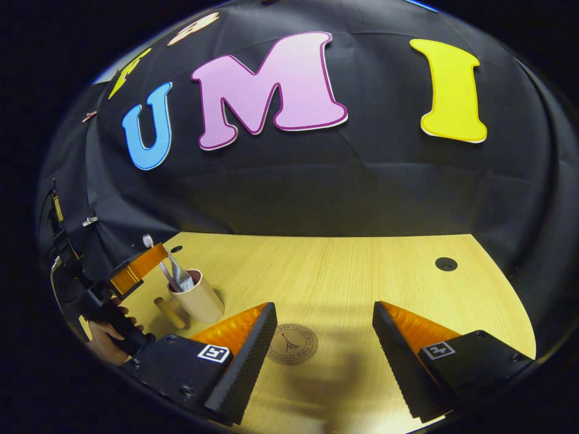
By my estimate, the point at (444, 203) is 359 mm from the camera.
The camera sees the point at (184, 242) at a depth of 666 mm.
Straight-line distance, the point at (444, 203) to the point at (184, 242): 849 mm.
The range from the camera to the point at (221, 339) is 87 mm.
Along the camera's viewing axis, the point at (189, 208) is 636 mm out.
The point at (398, 118) lies at a distance from the point at (221, 339) of about 449 mm.
The depth of the point at (361, 336) is 220 mm.
Seen from the camera, the point at (271, 297) lies at a depth of 350 mm.
